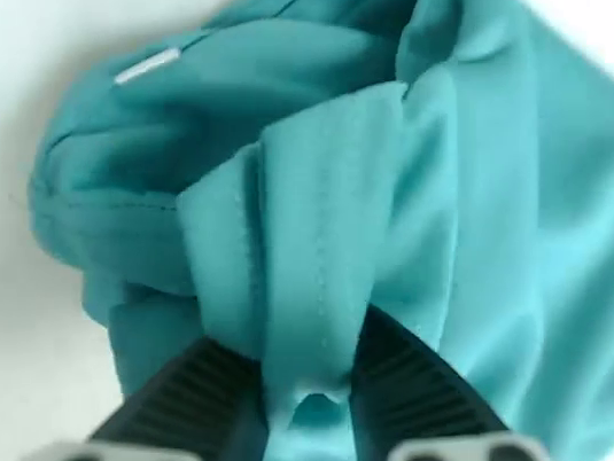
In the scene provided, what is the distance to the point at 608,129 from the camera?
0.138 metres

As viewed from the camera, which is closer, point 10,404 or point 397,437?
point 397,437

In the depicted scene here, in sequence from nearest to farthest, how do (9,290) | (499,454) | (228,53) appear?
1. (499,454)
2. (228,53)
3. (9,290)

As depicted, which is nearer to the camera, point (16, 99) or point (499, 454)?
point (499, 454)

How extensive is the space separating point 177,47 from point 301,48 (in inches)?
1.19

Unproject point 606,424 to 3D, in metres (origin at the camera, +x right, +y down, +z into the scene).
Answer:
(0.094, 0.061, 0.157)

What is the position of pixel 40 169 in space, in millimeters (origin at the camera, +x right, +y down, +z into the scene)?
(-66, -15, 133)

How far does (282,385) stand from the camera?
0.108 metres

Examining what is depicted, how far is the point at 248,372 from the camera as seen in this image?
0.340ft

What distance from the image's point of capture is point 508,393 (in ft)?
0.484

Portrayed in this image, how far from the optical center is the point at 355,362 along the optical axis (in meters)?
0.106

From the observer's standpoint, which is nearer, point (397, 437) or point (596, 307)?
point (397, 437)

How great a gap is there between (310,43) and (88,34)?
57 millimetres

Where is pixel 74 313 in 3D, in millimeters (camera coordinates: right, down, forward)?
(-68, 24, 157)

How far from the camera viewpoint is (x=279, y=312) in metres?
0.104

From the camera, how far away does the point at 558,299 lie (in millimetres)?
149

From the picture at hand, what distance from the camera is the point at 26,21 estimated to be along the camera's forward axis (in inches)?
5.27

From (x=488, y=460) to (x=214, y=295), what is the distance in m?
0.059

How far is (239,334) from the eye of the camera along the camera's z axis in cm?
10.8

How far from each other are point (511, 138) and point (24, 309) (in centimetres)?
14.4

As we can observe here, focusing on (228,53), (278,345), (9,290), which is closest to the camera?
(278,345)

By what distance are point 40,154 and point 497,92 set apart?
0.375 ft

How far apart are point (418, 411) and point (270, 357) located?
0.107 ft
